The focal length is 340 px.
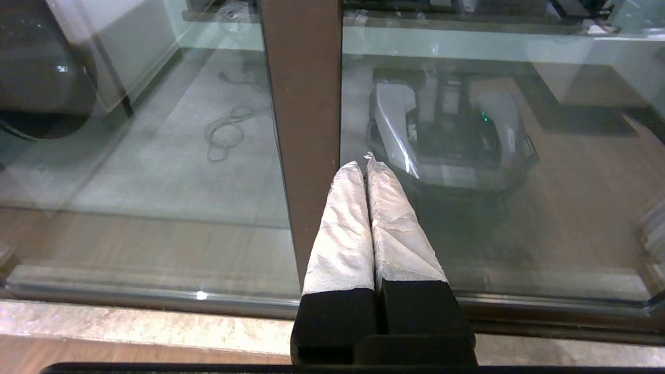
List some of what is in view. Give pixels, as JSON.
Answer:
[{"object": "metal floor track", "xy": [156, 298]}]

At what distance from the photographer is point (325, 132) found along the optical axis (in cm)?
25.2
